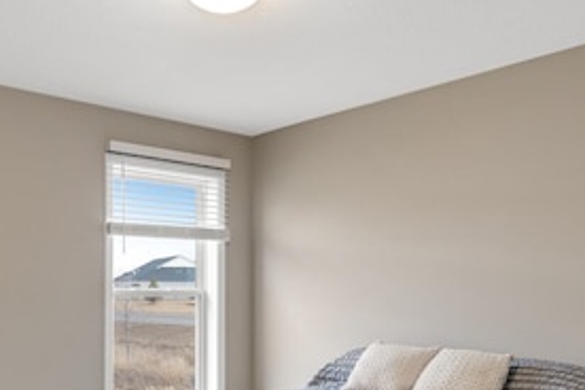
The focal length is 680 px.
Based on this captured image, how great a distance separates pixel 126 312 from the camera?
14.0 feet

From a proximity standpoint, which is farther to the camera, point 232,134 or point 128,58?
point 232,134

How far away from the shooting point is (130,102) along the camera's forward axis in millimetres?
4153

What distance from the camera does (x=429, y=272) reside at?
156 inches

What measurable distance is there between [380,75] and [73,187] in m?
1.85

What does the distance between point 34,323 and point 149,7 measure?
76.0 inches

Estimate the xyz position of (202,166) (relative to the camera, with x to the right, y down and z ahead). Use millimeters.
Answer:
(-626, -186, 4687)

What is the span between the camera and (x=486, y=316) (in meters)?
3.69

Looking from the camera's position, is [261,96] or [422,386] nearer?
[422,386]

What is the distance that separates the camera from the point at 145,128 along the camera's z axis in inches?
174

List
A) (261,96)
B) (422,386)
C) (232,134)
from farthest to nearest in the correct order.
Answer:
1. (232,134)
2. (261,96)
3. (422,386)

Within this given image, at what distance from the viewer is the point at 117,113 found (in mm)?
4274

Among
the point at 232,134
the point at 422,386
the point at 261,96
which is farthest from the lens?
the point at 232,134

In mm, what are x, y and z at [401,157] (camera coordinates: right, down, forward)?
(616, -197, 4193)

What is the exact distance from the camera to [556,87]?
11.8 feet

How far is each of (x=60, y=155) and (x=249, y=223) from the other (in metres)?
1.54

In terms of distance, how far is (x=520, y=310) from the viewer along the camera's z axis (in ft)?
11.7

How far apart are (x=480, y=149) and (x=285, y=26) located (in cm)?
134

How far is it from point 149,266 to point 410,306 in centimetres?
169

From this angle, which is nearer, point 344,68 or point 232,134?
point 344,68

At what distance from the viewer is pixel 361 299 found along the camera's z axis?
4.25 metres

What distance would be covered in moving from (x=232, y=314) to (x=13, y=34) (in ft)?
8.13

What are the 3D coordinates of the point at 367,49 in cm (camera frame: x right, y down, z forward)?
(33, -67, 344)
